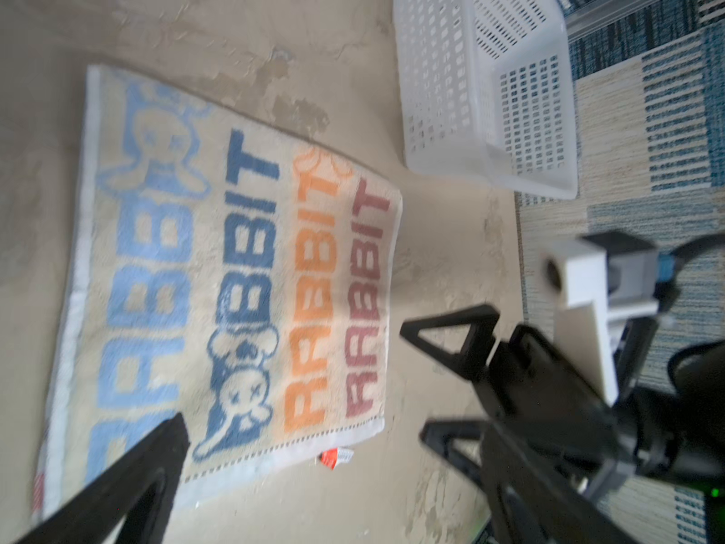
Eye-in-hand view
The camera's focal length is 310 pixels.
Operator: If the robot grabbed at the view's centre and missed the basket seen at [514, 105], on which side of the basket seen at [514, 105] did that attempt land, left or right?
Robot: left
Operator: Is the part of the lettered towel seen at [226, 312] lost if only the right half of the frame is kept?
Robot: yes
